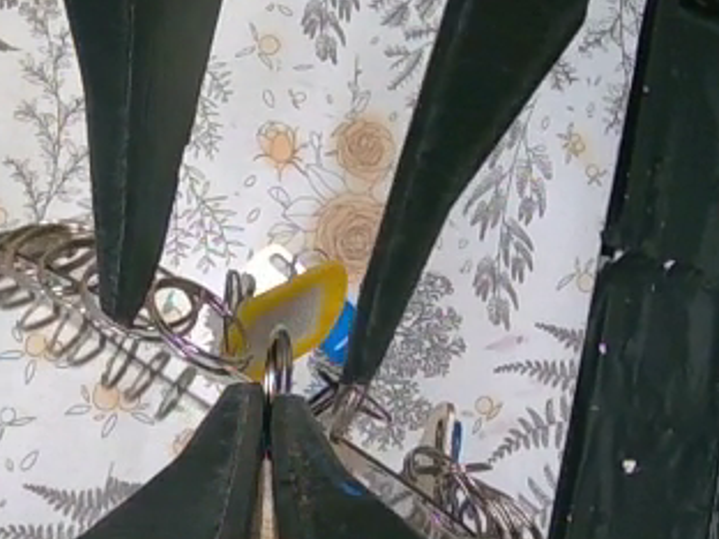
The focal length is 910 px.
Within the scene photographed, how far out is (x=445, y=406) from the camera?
15.48 inches

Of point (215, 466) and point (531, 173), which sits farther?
point (531, 173)

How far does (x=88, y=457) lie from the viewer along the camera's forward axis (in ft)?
1.196

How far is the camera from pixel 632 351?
0.413 meters

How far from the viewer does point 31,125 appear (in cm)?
38.8

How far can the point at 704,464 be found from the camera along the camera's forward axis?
0.408 m

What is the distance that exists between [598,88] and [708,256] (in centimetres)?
9.2

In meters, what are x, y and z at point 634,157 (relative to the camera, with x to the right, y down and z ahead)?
(0.126, -0.051, 0.431)

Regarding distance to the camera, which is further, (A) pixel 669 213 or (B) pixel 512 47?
(A) pixel 669 213

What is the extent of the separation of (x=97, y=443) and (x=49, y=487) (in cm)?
2.6

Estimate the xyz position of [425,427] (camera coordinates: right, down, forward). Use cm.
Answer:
(2.8, 6.8, 39.0)

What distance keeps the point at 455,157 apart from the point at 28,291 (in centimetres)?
29.7

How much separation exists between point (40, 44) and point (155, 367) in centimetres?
15.4

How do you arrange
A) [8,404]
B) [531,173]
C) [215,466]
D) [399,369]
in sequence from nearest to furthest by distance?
1. [215,466]
2. [8,404]
3. [399,369]
4. [531,173]

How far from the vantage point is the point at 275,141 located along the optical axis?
405 millimetres

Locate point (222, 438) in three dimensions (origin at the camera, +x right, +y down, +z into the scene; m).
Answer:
(-0.018, 0.022, 0.115)

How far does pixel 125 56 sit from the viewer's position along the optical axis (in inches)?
4.62

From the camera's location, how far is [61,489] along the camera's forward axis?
1.181 feet

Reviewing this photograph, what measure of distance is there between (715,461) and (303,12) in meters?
0.273

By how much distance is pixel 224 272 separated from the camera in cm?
39.0

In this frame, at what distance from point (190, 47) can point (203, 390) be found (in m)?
0.257

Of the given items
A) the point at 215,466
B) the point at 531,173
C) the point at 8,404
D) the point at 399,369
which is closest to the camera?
the point at 215,466

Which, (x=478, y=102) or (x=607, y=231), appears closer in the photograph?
(x=478, y=102)
